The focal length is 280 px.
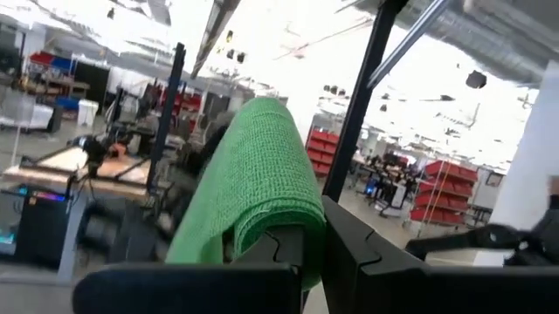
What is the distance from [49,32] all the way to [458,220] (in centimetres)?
711.7

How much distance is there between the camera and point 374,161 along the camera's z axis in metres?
5.185

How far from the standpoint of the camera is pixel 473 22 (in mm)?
2693

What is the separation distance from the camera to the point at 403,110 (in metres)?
4.575

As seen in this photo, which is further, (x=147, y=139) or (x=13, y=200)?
(x=147, y=139)

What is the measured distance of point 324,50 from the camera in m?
4.271

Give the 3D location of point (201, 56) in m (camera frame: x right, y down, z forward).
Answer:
(-1.250, -1.614, 4.412)

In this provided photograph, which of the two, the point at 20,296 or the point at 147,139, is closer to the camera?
the point at 20,296

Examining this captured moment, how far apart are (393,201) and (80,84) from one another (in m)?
5.675

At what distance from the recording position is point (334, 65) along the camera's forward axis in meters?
4.282

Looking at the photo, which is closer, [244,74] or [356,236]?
[356,236]

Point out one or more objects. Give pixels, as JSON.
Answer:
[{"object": "folded bulge", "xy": [253, 174]}]

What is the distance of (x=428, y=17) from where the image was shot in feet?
1.774

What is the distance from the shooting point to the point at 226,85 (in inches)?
178.02

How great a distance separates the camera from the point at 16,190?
6.126 ft

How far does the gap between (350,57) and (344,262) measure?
4444 mm

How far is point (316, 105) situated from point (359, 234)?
14.915ft

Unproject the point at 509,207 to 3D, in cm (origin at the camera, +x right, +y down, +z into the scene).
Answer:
(236.4, 49.6, 289.5)
